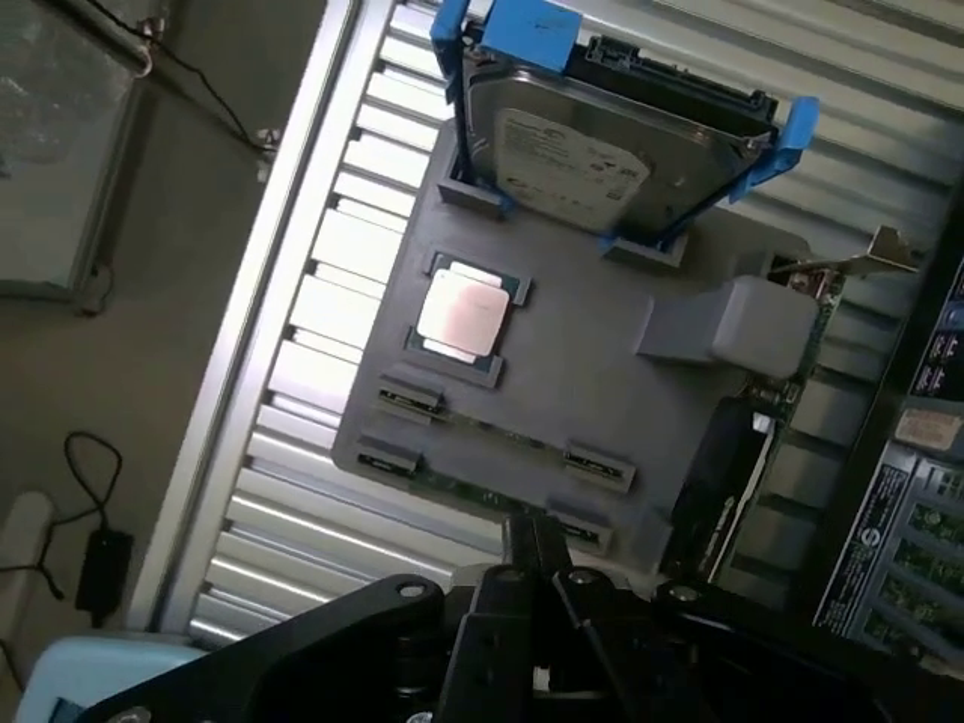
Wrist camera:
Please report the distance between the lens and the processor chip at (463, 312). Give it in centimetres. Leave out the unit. 31.7
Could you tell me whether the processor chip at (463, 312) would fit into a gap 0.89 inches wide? nope
